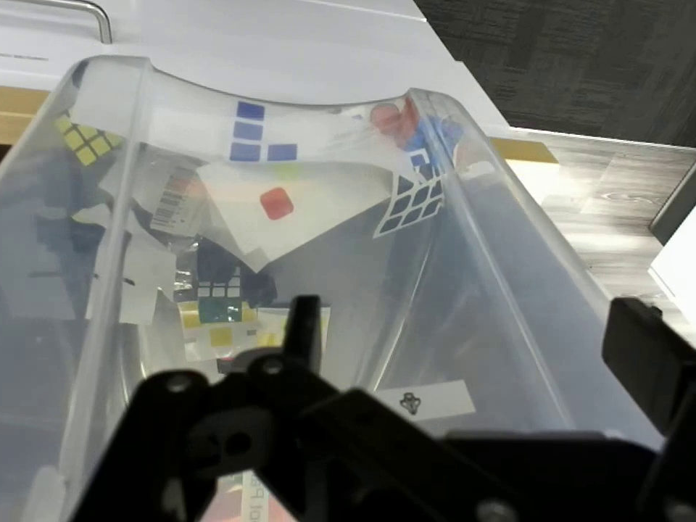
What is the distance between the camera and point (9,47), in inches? 15.8 in
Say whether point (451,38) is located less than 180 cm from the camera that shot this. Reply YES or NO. YES
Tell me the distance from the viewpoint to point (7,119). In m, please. 0.347 m
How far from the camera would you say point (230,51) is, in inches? 19.1 in
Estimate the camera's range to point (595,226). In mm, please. 1786 mm
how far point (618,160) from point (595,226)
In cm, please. 26.7 cm
